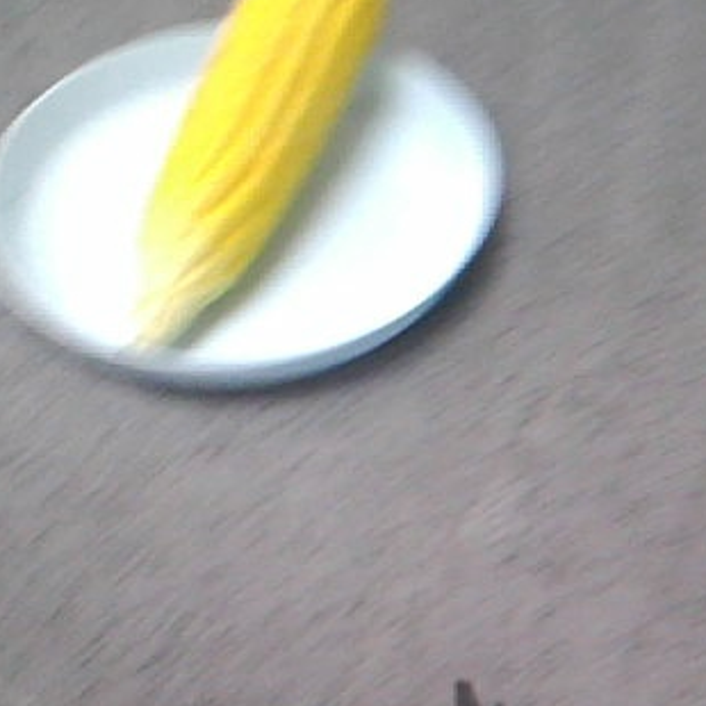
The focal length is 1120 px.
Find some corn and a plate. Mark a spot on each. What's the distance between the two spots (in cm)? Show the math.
Corn: pixel (281, 71), depth ≈ 39.9 cm
Plate: pixel (397, 203), depth ≈ 43.7 cm
Difference across the image ≈ 5.4 cm
Depth difference = 43.7 − 39.9 = 3.8 cm
Straight-line distance = √(difference across the image² + depth difference²) = √(5.4² + 3.8²) = 6.6 cm
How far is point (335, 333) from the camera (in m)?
0.391
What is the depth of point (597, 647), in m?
0.329
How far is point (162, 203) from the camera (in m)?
0.378
